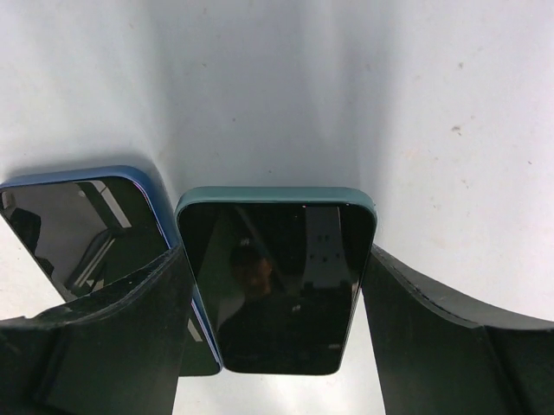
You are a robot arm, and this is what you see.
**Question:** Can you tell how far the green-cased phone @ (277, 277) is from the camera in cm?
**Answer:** 15.0

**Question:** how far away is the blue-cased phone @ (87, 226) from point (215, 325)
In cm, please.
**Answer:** 7.9

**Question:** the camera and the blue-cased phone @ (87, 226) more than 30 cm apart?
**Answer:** nope

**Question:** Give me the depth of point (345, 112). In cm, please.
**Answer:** 12.9

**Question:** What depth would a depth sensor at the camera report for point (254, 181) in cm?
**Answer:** 14.6

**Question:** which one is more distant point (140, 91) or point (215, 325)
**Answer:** point (215, 325)

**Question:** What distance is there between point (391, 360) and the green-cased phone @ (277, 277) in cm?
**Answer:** 6.0

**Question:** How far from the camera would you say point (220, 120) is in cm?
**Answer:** 13.2

